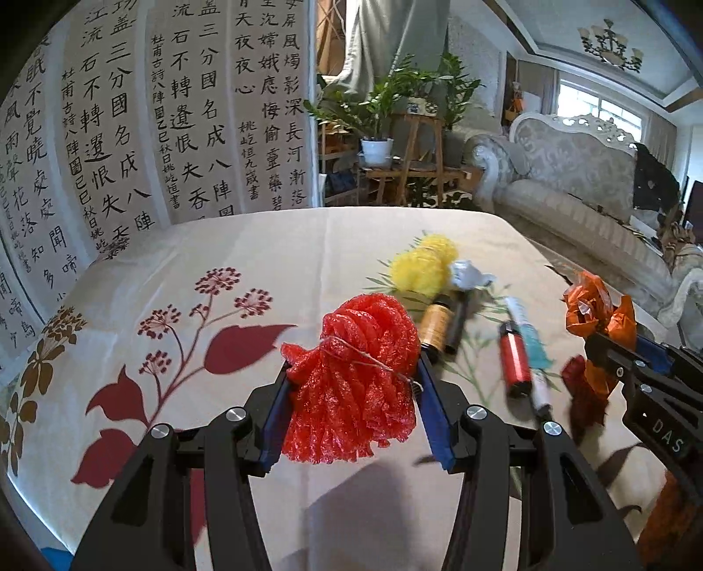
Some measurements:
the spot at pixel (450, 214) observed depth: 44.0 cm
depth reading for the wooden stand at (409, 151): 110.0 cm
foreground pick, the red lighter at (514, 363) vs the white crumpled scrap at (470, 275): the red lighter
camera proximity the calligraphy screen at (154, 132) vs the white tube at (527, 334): the white tube
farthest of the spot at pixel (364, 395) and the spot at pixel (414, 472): the spot at pixel (414, 472)
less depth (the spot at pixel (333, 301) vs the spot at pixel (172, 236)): the spot at pixel (333, 301)
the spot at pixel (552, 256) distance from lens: 129.4 cm
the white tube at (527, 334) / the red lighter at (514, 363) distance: 4.6 cm
